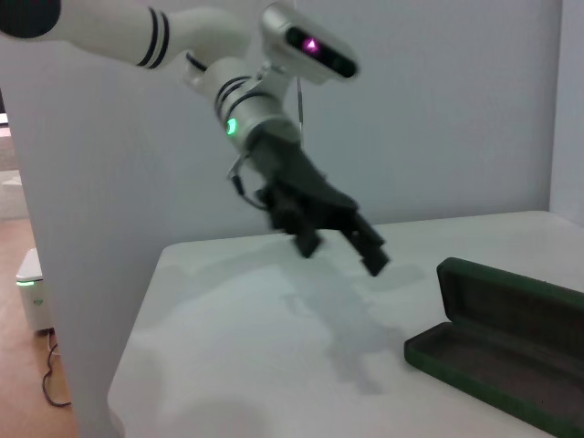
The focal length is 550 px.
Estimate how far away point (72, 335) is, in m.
0.829
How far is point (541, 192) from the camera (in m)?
0.898
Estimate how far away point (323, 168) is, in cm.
82.4
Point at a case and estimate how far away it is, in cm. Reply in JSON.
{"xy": [493, 350], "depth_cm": 46.6}
